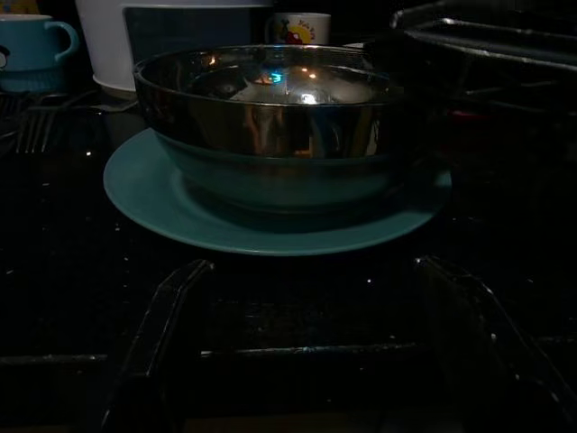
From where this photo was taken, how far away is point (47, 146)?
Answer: 0.293 m
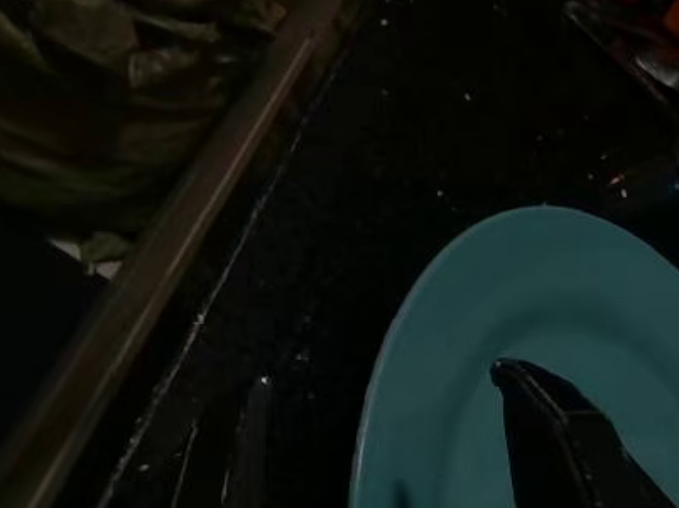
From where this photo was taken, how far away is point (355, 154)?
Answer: 0.194 m
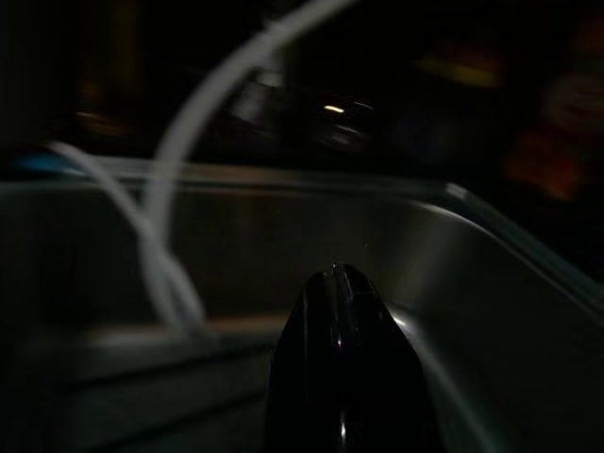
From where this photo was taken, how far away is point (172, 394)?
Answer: 0.383 m
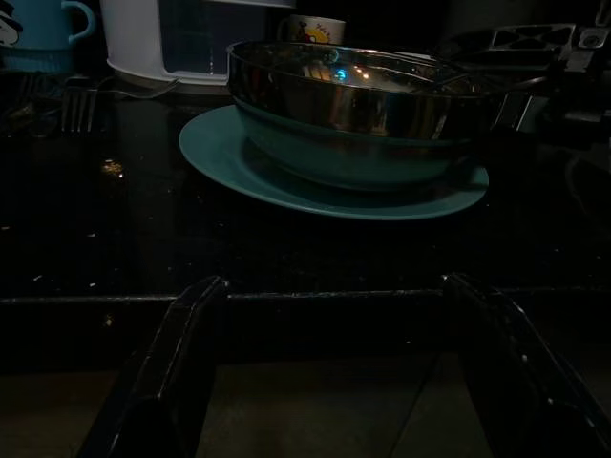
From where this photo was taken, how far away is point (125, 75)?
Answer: 0.439 m
